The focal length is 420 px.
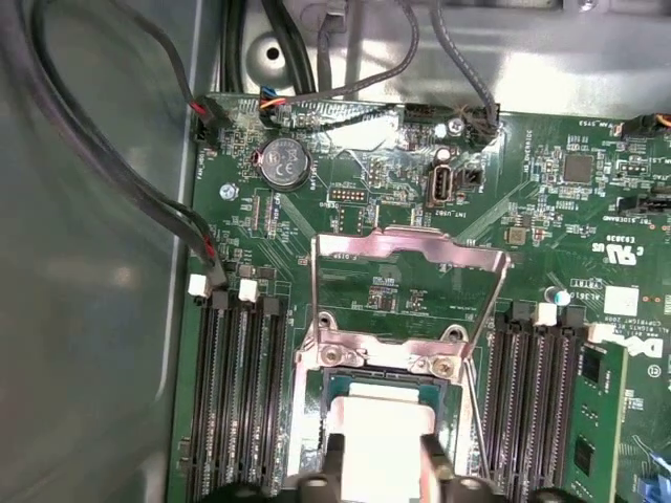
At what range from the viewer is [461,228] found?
6.92 inches

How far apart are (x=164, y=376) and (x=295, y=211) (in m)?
0.091

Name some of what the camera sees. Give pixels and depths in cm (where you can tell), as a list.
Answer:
- cpu cover [404, 244]
- round silver coin battery [284, 159]: 17.0 cm
- green motherboard [566, 210]: 17.5 cm

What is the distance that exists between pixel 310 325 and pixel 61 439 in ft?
0.305

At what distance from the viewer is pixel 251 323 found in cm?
17.5

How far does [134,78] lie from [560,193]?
173 mm

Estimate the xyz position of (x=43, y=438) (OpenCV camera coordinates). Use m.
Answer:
(-0.088, 0.054, 0.123)

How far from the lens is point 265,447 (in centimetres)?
17.9

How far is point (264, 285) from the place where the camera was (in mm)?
178

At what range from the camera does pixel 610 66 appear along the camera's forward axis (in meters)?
0.181

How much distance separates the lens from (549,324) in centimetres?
17.0

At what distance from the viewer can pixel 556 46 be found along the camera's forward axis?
0.179 metres

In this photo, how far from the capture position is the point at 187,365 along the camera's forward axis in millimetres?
179

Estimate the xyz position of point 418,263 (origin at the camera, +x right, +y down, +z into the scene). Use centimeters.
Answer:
(3.5, 0.2, 17.7)

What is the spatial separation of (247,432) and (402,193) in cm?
12.2
